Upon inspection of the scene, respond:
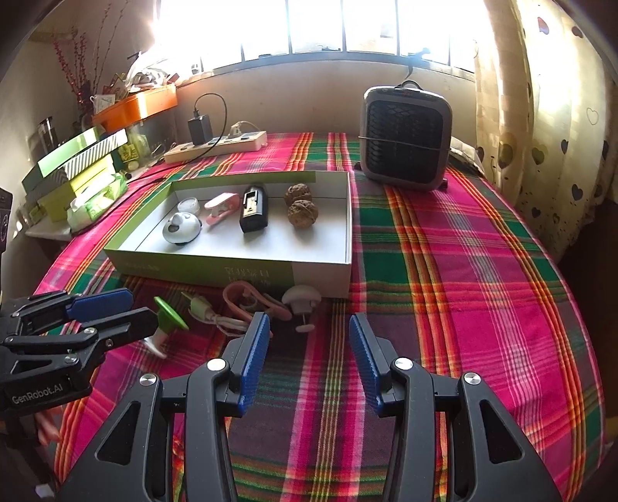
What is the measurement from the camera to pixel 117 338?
0.311ft

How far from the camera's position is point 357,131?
55.7 centimetres

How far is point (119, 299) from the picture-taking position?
139 millimetres

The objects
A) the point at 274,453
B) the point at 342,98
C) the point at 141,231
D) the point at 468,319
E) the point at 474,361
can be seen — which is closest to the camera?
the point at 274,453

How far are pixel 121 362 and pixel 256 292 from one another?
0.429ft

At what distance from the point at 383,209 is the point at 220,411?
0.815 feet

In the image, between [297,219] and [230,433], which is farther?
[297,219]

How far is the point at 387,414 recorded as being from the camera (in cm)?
6.3

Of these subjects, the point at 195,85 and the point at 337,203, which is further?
the point at 195,85

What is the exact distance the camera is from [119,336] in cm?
9.6

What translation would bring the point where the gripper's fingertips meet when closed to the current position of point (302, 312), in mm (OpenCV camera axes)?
(-4, -2, 22)

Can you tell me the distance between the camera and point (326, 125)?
560mm

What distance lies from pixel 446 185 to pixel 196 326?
350mm

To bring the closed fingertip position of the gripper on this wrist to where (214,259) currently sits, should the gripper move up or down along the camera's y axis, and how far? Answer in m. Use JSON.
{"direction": "up", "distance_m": 0.036}

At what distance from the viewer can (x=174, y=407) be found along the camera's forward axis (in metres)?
0.061

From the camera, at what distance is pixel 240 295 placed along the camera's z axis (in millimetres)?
164

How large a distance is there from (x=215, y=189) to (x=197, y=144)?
0.289 metres

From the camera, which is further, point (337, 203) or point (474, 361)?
point (337, 203)

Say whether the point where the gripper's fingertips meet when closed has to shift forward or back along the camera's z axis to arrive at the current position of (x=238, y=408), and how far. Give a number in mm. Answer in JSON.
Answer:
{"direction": "back", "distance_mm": 65}

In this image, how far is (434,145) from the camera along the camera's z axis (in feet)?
0.746

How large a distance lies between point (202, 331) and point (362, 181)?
0.264 m

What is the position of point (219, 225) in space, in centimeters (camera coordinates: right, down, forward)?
(-9.5, -3.7, 24.7)

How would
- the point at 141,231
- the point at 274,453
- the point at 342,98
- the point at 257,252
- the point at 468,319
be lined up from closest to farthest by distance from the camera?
the point at 274,453 < the point at 468,319 < the point at 257,252 < the point at 141,231 < the point at 342,98

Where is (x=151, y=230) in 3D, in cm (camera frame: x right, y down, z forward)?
(-19.5, -3.6, 25.2)

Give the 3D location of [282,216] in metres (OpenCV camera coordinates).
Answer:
(-0.026, -0.045, 0.250)

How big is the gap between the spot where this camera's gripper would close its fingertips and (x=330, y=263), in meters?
0.040

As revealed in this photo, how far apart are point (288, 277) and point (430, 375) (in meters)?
0.110
